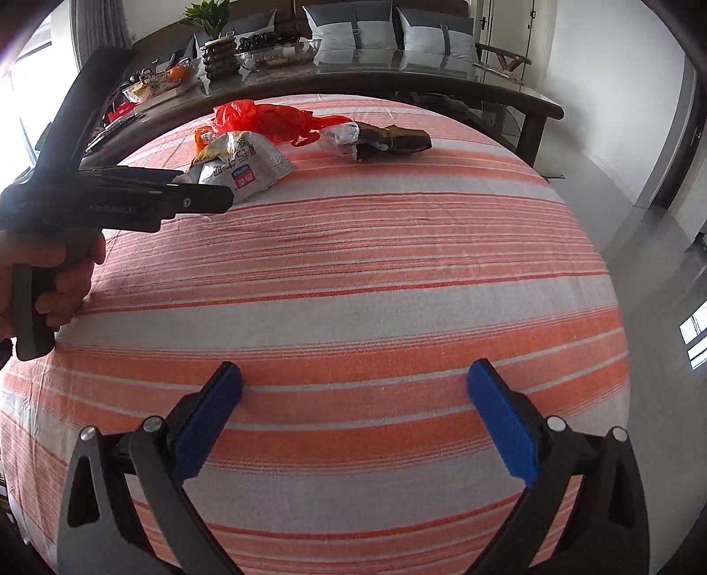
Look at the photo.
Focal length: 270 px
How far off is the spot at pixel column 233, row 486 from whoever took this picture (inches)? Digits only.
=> 3.2
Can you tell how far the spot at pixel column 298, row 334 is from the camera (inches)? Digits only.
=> 4.9
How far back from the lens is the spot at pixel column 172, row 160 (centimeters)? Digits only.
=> 25.3
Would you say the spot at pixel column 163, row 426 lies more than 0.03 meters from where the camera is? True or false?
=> True
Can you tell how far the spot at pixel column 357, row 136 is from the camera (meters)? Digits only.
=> 0.180
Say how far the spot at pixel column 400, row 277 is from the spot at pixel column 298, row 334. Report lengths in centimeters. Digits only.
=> 6.0
